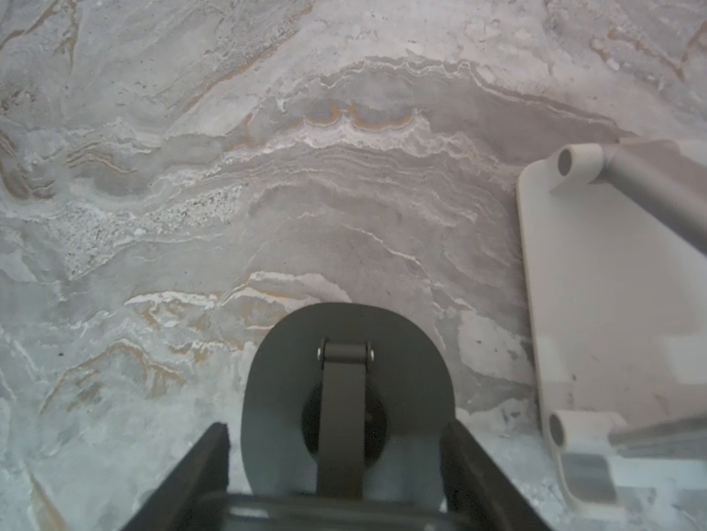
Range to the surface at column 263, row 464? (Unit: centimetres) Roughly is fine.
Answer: 13 centimetres
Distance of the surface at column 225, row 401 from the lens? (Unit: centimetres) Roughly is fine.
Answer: 14 centimetres
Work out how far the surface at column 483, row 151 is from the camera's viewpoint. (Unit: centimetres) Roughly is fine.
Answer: 15 centimetres
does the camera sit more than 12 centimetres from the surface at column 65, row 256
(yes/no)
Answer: yes
